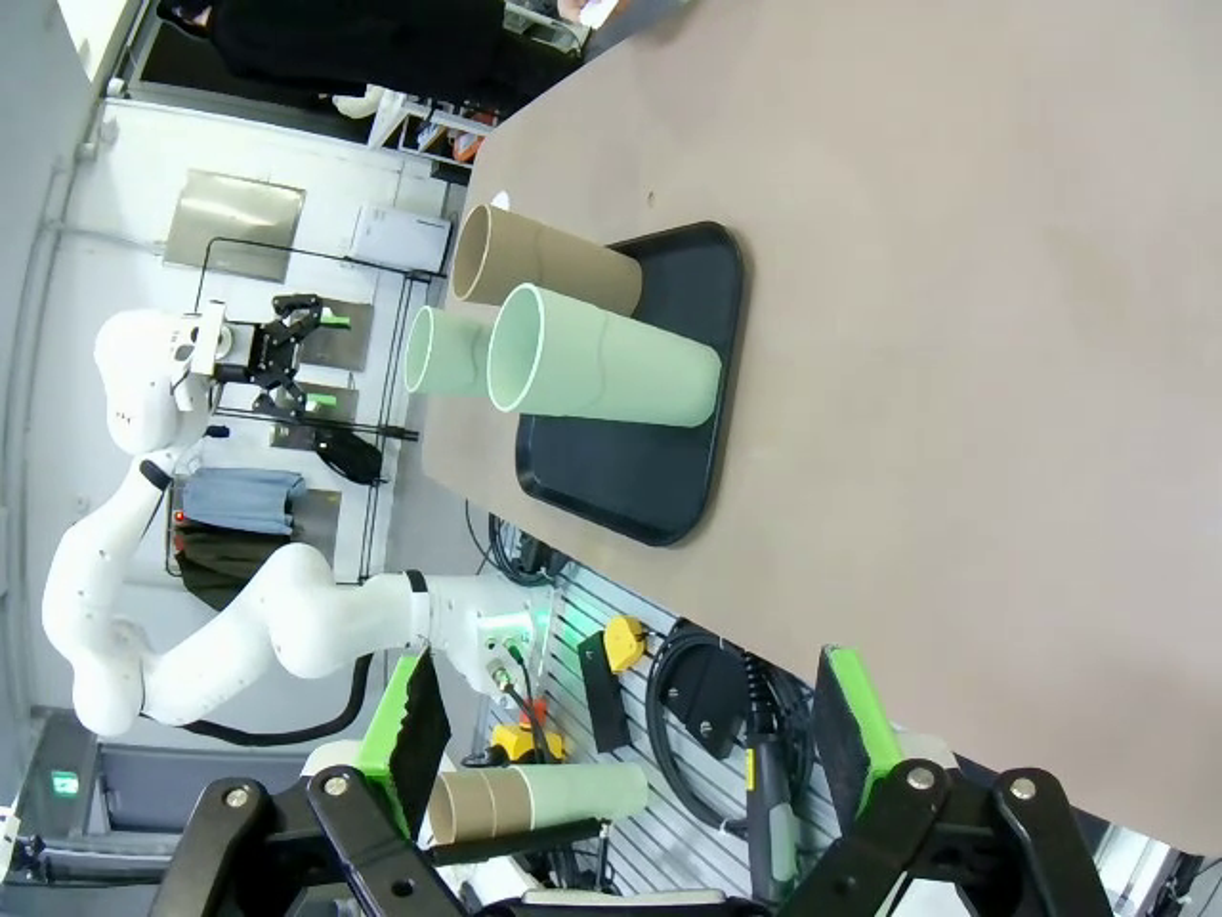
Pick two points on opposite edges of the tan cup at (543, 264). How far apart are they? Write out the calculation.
Physical size ≈ 16.7 cm
Edges: (458, 249), (640, 282)
Size in pixels = sqrt((640 - 458)^2 + (282 - 249)^2) = 185 px
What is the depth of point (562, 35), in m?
2.797
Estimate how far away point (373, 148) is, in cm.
341.4
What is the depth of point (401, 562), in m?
4.139
